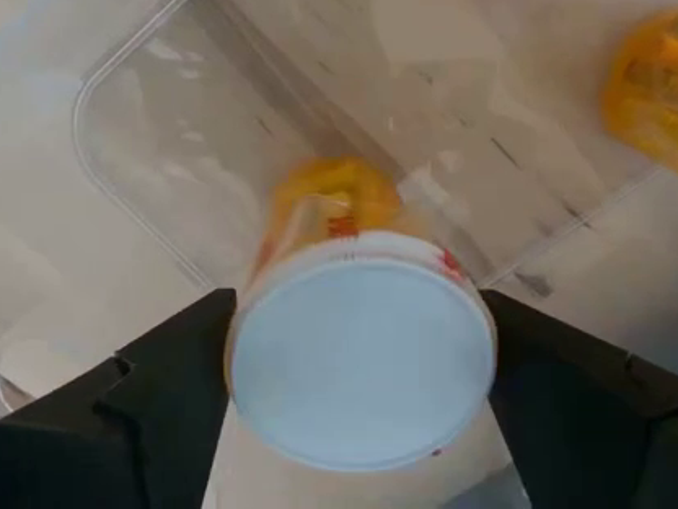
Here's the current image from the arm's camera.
depth of the white cap at 361,349
Give it in m.
0.086
